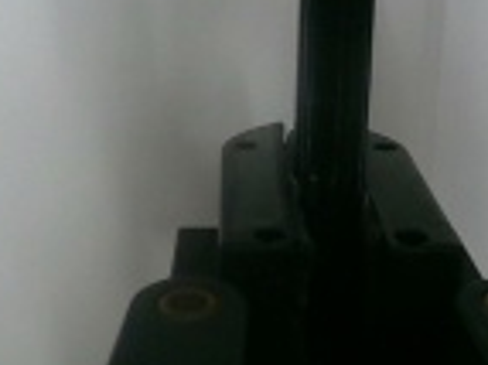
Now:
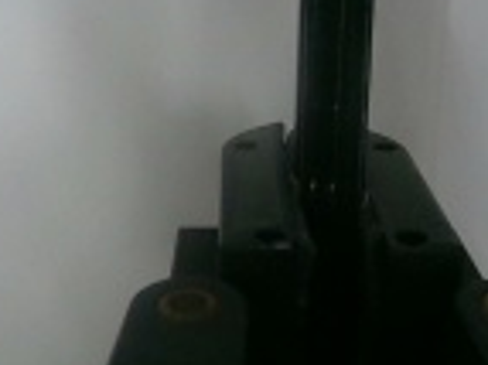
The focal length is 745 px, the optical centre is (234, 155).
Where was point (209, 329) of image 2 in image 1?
on the gripper
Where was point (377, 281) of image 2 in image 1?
on the gripper
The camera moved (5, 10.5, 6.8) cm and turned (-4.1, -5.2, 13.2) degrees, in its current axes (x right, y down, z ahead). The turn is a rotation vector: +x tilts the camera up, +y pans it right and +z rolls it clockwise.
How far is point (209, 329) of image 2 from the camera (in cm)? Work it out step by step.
In image 1: it moves with the camera, so can't triangulate
Depth by eye ~ 7.0 cm
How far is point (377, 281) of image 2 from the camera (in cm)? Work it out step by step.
In image 1: it moves with the camera, so can't triangulate
Depth by eye ~ 7.8 cm
